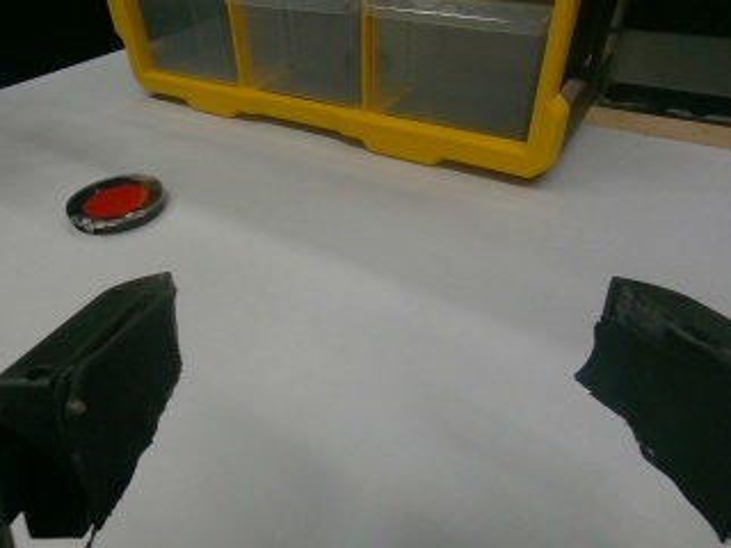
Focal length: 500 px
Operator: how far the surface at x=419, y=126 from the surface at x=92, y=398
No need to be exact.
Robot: 31 cm
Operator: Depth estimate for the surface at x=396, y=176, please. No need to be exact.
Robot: 34 cm
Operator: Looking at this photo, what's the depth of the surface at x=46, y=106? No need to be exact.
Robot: 47 cm
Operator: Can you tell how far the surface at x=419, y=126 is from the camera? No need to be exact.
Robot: 34 cm
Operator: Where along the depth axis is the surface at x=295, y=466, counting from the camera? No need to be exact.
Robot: 18 cm
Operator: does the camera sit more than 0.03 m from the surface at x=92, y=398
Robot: yes
